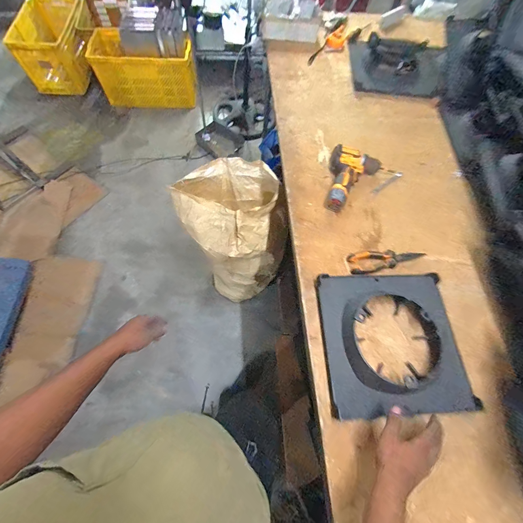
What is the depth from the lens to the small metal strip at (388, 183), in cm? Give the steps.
Edges: (372, 192), (401, 172)
Physical size across the line of sight ≈ 10.6 cm
Size in the image = √((401 - 372)² + (192 - 172)²) = 35 px
Focal length ≈ 260 px
Depth = focal length · physical size / size in the image = 260 · 10.6 / 35 = 78.7 cm
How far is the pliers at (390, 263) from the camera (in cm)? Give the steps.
Edges: (349, 269), (426, 254)
Physical size across the line of sight ≈ 19.9 cm
Size in the image = √((426 - 349)² + (269 - 254)²) = 78 px
Depth = focal length · physical size / size in the image = 260 · 19.9 / 78 = 66.3 cm
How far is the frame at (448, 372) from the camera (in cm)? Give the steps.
Edges: (331, 402), (482, 402)
Physical size across the line of sight ≈ 32.7 cm
Size in the image = 482 - 331 = 151 px
Depth = focal length · physical size / size in the image = 260 · 32.7 / 151 = 56.3 cm
